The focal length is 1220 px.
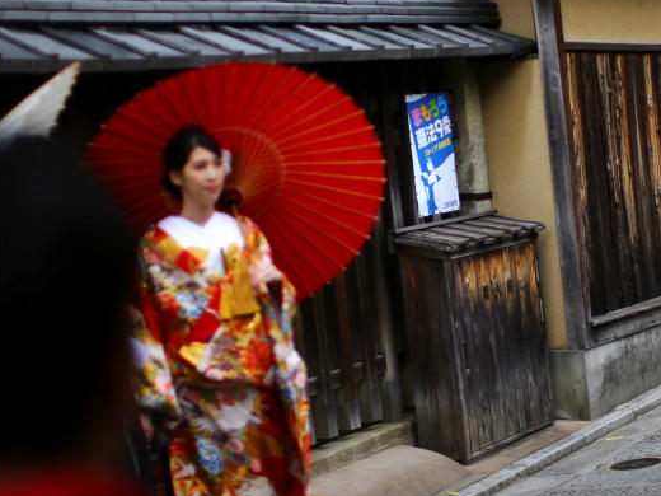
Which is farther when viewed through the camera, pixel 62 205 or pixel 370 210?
pixel 370 210

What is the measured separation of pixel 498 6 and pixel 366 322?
9.45 ft

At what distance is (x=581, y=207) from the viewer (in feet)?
29.8

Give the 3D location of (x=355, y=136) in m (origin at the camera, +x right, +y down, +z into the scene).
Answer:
(0.11, -0.49, 5.38)

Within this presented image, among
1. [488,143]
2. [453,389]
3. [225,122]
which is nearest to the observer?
[225,122]

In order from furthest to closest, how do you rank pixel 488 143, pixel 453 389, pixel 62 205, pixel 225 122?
pixel 488 143 → pixel 453 389 → pixel 225 122 → pixel 62 205

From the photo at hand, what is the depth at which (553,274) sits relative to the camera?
8.99 metres

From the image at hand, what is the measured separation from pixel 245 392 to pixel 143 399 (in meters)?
0.50

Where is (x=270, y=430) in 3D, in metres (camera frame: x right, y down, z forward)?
(-0.26, 0.80, 5.42)

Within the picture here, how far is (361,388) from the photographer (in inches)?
313

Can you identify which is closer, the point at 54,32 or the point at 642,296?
the point at 54,32

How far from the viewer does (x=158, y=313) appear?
17.4ft

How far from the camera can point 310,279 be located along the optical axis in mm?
5599

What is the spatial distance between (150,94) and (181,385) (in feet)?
4.20

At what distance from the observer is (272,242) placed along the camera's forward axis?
219 inches

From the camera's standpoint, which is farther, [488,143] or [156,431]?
[488,143]

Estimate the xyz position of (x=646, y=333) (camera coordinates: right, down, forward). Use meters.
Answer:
(2.54, 0.69, 9.67)

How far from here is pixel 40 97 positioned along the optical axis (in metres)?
3.02

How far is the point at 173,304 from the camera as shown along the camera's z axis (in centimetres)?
528

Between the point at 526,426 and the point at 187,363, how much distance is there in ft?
12.7

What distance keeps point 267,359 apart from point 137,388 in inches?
23.1

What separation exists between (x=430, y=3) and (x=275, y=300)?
13.0 feet

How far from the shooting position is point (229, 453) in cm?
540
